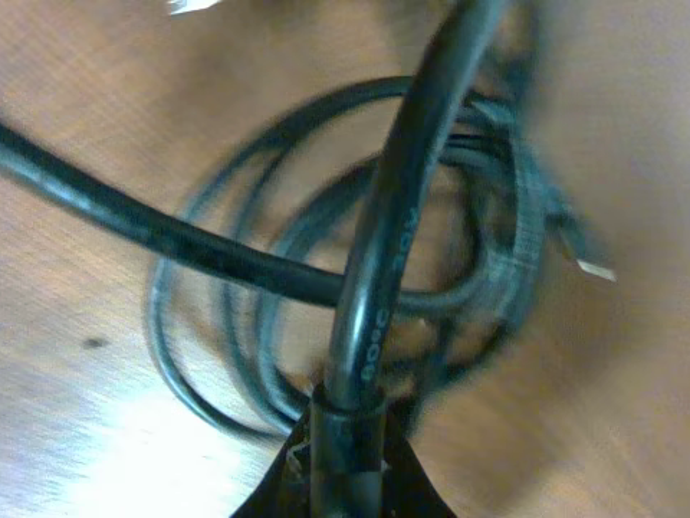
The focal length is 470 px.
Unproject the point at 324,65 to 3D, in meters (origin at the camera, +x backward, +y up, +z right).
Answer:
(-0.150, 0.062, -0.007)

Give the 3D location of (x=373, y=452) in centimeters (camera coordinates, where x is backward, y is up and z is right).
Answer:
(-6.6, -2.8, 0.4)

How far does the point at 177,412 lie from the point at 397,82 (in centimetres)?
14.4

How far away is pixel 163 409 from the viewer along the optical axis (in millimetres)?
173

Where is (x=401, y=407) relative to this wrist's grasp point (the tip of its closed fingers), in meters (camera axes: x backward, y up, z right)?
(-0.116, -0.034, 0.024)

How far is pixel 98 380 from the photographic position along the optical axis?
16.1 centimetres

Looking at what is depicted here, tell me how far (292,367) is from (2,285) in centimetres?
10.0

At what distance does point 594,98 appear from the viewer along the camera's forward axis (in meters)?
0.194

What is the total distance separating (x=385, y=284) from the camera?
0.065 m

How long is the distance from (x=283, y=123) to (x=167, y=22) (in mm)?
43

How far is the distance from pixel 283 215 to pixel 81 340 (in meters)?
0.078

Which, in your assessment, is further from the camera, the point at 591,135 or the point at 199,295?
the point at 591,135

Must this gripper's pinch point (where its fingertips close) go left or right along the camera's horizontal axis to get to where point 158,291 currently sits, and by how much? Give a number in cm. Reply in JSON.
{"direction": "left", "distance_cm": 6.4}

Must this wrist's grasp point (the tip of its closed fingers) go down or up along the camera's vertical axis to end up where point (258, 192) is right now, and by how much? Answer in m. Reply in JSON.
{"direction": "up", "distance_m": 0.056}

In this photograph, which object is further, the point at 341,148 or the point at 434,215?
the point at 434,215

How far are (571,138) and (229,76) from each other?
5.65 inches

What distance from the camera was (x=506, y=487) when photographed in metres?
0.271

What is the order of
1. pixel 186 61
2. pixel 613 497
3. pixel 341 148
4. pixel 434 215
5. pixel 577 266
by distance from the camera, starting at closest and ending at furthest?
1. pixel 186 61
2. pixel 341 148
3. pixel 434 215
4. pixel 577 266
5. pixel 613 497

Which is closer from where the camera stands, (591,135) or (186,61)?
(186,61)

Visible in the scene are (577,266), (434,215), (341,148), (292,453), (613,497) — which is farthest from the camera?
(613,497)

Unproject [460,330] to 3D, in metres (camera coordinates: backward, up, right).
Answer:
(-0.211, -0.032, 0.053)

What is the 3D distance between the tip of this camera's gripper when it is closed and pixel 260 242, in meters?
0.085

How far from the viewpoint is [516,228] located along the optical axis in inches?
7.93

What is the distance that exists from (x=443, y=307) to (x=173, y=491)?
133 mm

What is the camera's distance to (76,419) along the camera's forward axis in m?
0.163

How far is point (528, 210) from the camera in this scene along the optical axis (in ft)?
0.659

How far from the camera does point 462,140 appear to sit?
0.175 m
